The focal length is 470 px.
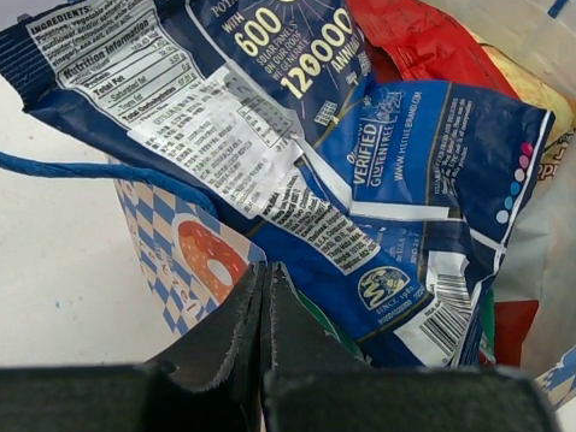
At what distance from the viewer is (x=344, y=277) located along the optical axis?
0.581 ft

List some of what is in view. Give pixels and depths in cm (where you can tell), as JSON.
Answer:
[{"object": "bag", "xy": [11, 158]}, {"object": "blue pack", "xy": [299, 141], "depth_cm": 19.5}, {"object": "red packet", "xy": [419, 34], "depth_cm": 24.4}]

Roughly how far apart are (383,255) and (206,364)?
0.365 ft

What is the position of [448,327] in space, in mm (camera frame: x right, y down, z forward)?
(62, 43, 181)

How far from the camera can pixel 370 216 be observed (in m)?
0.20

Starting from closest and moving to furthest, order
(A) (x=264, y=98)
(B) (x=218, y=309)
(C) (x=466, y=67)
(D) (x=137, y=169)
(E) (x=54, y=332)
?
1. (B) (x=218, y=309)
2. (D) (x=137, y=169)
3. (A) (x=264, y=98)
4. (C) (x=466, y=67)
5. (E) (x=54, y=332)

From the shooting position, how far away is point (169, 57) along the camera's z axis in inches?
7.01

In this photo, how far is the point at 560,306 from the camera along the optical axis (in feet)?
0.87

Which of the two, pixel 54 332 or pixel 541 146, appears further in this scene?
pixel 54 332

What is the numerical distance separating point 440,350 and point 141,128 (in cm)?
13.7

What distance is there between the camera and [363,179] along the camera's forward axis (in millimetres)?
204

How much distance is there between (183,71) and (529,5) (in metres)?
0.19

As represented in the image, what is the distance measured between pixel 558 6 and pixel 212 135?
0.655ft

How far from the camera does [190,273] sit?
216mm

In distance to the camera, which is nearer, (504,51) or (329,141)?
(329,141)

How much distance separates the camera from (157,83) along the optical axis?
0.17 meters

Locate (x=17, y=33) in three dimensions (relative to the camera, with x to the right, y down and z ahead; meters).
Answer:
(-0.086, -0.058, 0.146)

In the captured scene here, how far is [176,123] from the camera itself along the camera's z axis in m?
0.17
